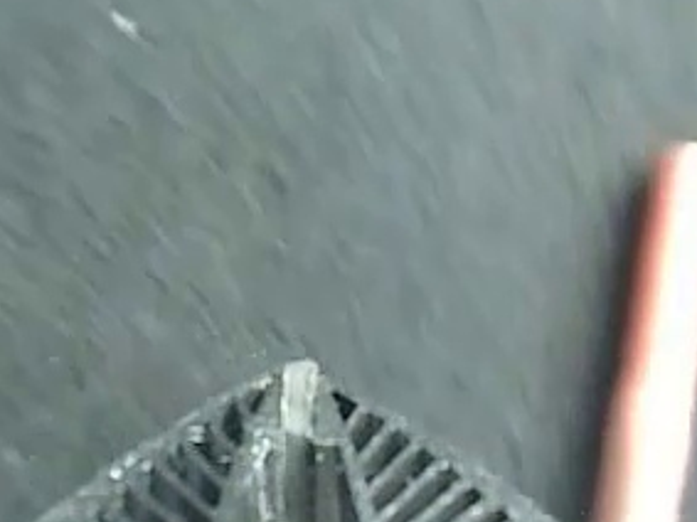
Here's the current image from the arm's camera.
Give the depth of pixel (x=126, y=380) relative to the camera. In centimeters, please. 13.4cm
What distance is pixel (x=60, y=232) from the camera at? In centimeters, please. 13.4cm
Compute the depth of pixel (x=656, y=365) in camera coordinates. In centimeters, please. 12.8cm
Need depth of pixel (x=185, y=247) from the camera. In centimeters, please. 13.3cm
